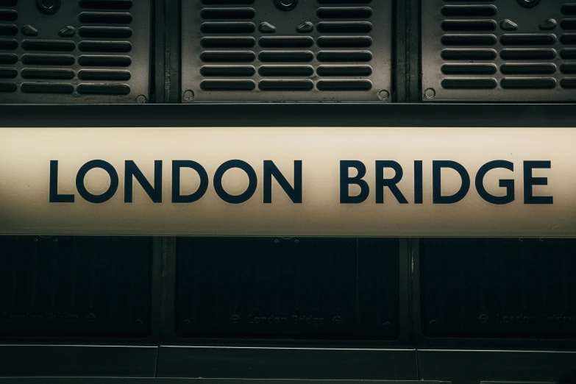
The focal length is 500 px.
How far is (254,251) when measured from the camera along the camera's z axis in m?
2.52

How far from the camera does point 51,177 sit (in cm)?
243

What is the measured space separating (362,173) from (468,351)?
1008 mm

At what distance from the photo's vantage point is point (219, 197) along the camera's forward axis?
7.97 feet

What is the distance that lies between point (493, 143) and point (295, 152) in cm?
95

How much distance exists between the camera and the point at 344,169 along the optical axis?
2.41 meters

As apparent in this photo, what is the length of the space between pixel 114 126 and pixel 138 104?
0.16 metres

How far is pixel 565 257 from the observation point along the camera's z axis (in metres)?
2.45

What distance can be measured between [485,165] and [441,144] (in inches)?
9.2

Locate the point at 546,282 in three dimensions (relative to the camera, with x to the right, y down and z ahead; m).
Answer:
(1.26, 0.44, 2.45)

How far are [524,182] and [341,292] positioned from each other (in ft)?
3.35

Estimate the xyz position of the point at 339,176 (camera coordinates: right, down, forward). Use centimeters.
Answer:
(25, -8, 241)

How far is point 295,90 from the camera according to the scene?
2.54 metres

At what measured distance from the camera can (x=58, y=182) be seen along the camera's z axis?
243 centimetres

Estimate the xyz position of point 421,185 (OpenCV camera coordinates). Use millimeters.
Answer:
(635, -33, 2389)

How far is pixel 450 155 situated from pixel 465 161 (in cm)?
8

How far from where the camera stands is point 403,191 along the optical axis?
240 cm

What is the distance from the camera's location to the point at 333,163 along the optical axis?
2410mm
